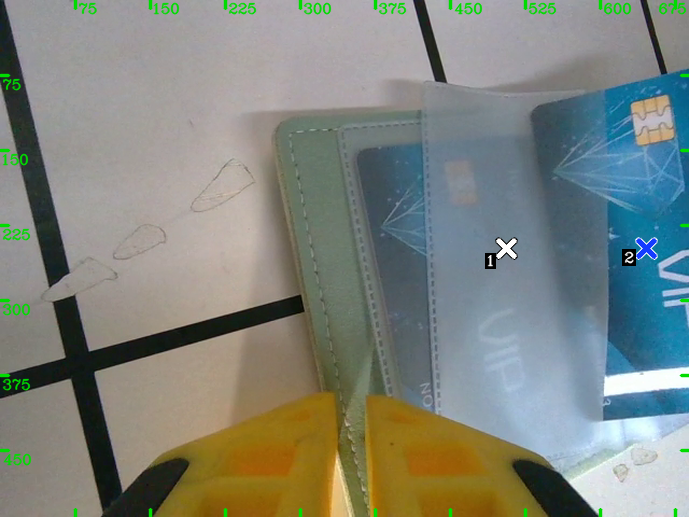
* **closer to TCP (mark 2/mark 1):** mark 1
